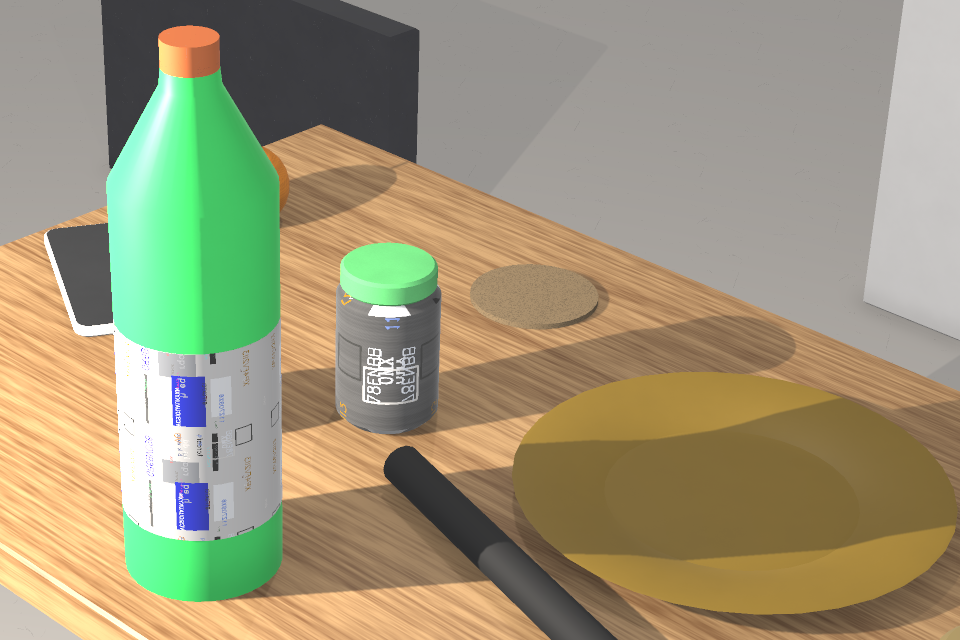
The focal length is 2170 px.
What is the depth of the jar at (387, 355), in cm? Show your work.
True size ≈ 11.7 cm
Endpoints: (387, 433), (389, 243)
Apparent size = √((389 - 387)² + (433 - 243)²) = 190 px
Distance = focal length · true size / apparent size = 2170 · 11.7 / 190 = 133.6 cm
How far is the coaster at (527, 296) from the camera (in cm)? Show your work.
True size ≈ 8.8 cm
Endpoints: (470, 296), (597, 296)
Apparent size = 597 - 470 = 127 px
Distance = focal length · true size / apparent size = 2170 · 8.8 / 127 = 150.4 cm
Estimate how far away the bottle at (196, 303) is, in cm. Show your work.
True size ≈ 31.7 cm
Endpoints: (186, 26), (208, 601)
Apparent size = √((208 - 186)² + (601 - 26)²) = 575 px
Distance = focal length · true size / apparent size = 2170 · 31.7 / 575 = 119.6 cm
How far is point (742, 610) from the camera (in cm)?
117.3
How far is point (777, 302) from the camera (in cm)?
323.1
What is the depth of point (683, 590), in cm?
119.0
